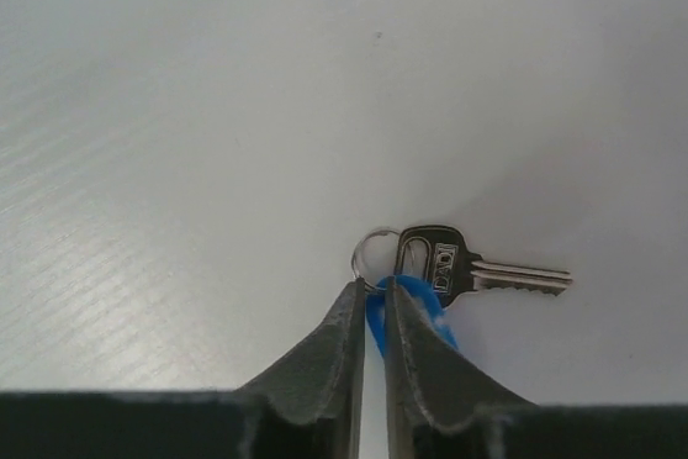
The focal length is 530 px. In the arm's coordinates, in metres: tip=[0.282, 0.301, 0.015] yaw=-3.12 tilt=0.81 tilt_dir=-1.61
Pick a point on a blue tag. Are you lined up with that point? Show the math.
Blue tag: pixel (430, 297)
Where the gripper would land if lowered vertically: (371, 290)
Gap right in the picture ~ 0.017 m
Gap up in the picture ~ -0.001 m
Picture right, in the arm's axes = (cos(yaw), sin(yaw)) = (cos(-3.12), sin(-3.12)) = (-1.000, -0.022)
Picture up, in the arm's axes = (-sin(yaw), cos(yaw)) = (0.022, -1.000)
Move = gap right * picture right + gap up * picture up = 0.017 * (-1.000, -0.022) + (-0.001) * (0.022, -1.000) = (-0.017, 0.001) m
Target = tip + move = (0.282, 0.301) + (-0.017, 0.001) = (0.265, 0.302) m
Distance to move = sqrt((-0.017)**2 + 0.001**2) = 0.017 m
Lined up (within 0.02 m)? 0.017 < 0.02, so yes
